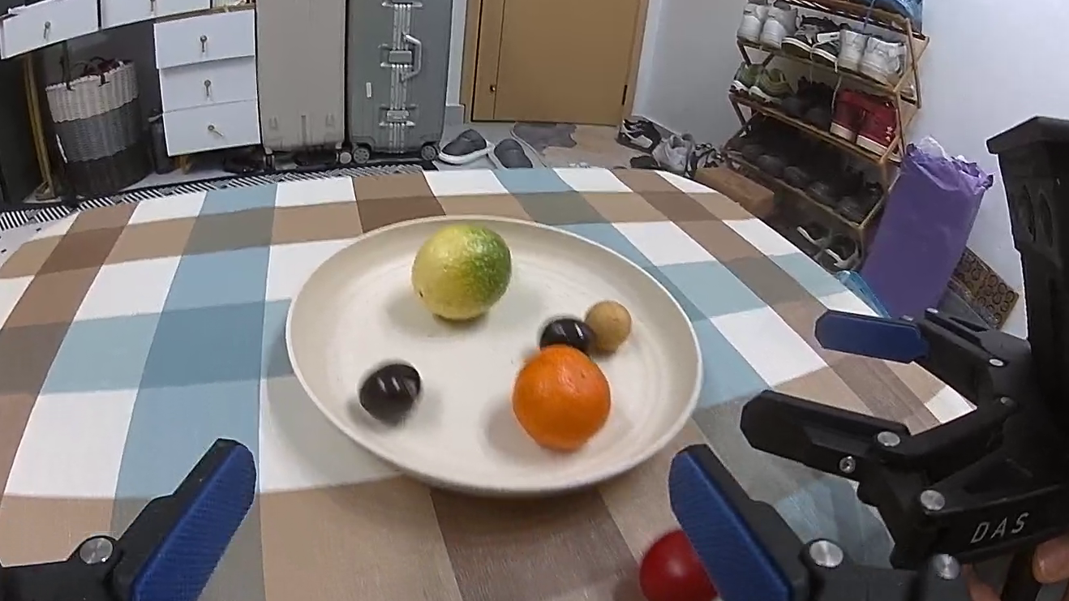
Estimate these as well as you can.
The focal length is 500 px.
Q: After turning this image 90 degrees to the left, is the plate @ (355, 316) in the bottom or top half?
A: Bottom
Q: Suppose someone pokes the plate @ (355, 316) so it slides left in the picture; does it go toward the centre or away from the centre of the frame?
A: Away from the centre
